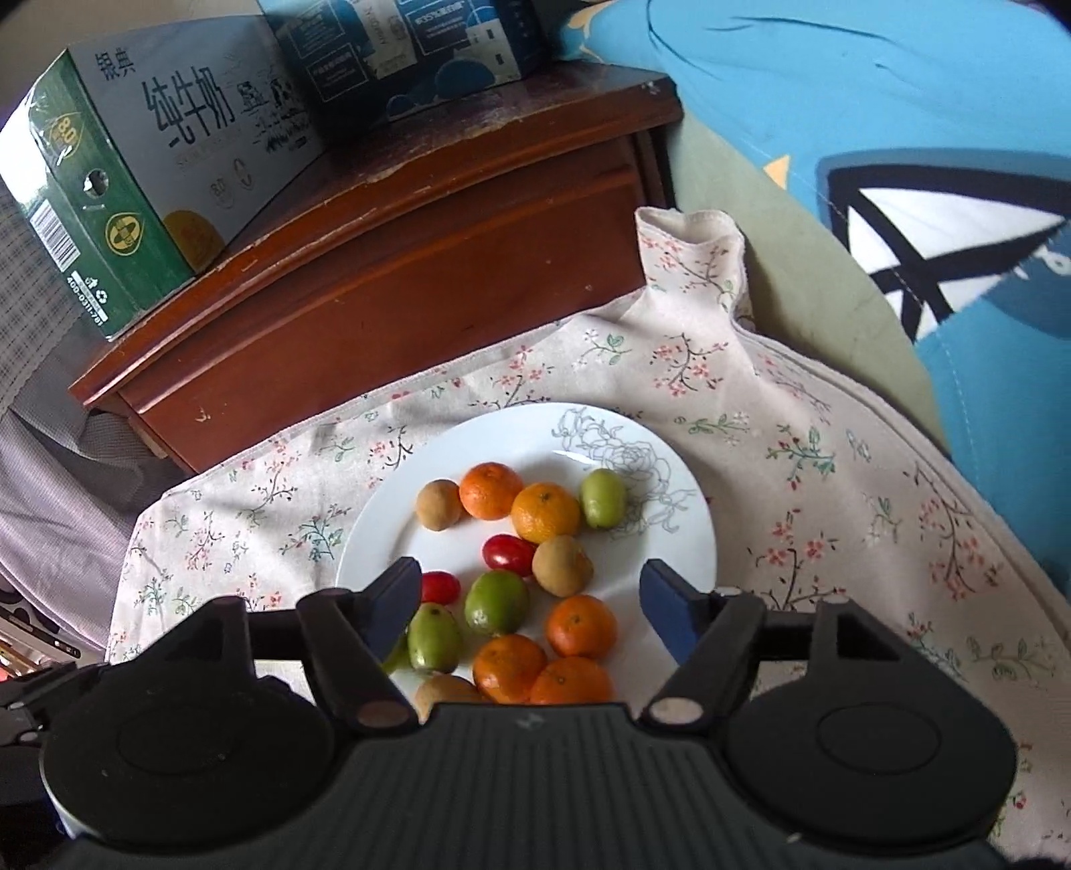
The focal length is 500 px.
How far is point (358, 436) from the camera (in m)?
0.343
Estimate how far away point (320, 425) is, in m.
0.367
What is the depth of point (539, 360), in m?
0.349
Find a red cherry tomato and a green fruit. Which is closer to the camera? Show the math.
Red cherry tomato: at (503, 551), depth: about 24.2 cm
Green fruit: at (496, 602), depth: about 21.6 cm
Compare the depths: 21.6 < 24.2
Closer: green fruit
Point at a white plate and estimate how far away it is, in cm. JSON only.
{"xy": [555, 442], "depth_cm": 28.9}
